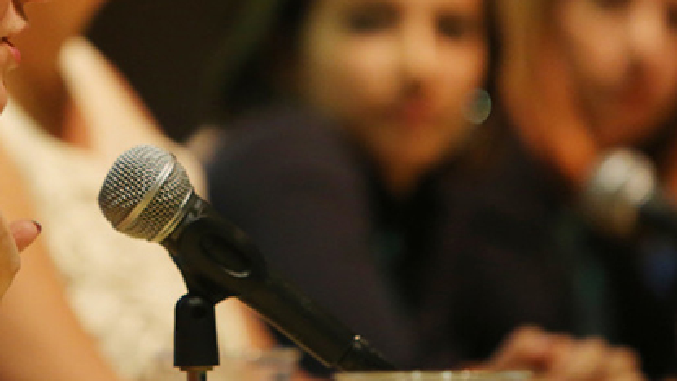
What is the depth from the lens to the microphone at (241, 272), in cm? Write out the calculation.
Edge pixels: (119, 155), (343, 370)
True size across the line of sight ≈ 15.4 cm
Size in pixels = √((343 − 119)² + (370 − 155)²) = 310 px
Focal length ≈ 4720 px
Depth = focal length × true size / size in pixels = 4720 × 15.4 / 310 = 234.5 cm
